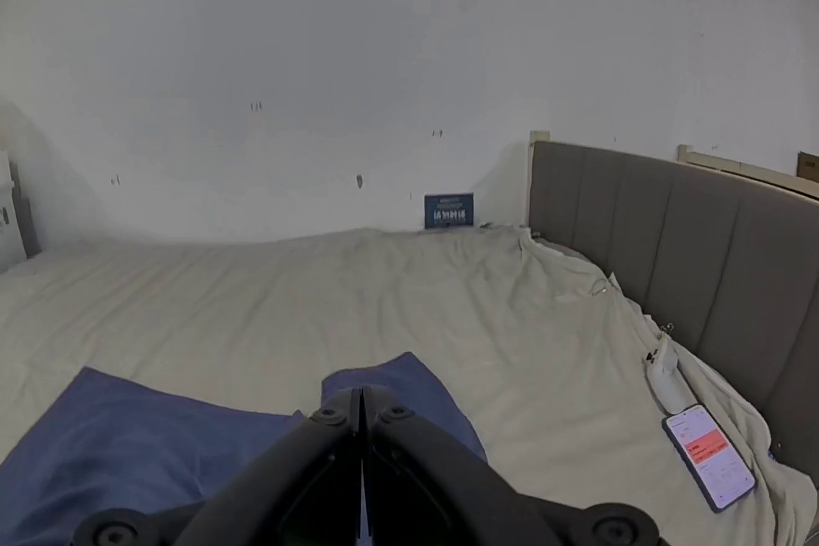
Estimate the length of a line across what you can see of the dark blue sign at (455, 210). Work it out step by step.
Physical span ≈ 17.5 cm
Opposite edges: (425, 211), (473, 210)
Apparent span = √((473 - 425)² + (211 - 210)²) = 48 px
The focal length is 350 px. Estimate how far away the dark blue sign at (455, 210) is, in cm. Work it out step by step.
Distance = focal length × physical span / apparent span = 350 × 17.5 / 48 = 127.6 cm
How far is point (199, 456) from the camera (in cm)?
34.7
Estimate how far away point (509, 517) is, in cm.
4.6
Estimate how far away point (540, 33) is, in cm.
103.4
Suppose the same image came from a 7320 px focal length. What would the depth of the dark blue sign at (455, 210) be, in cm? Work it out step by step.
Distance = focal length × physical span / apparent span = 7320 × 17.5 / 48 = 2668.8 cm
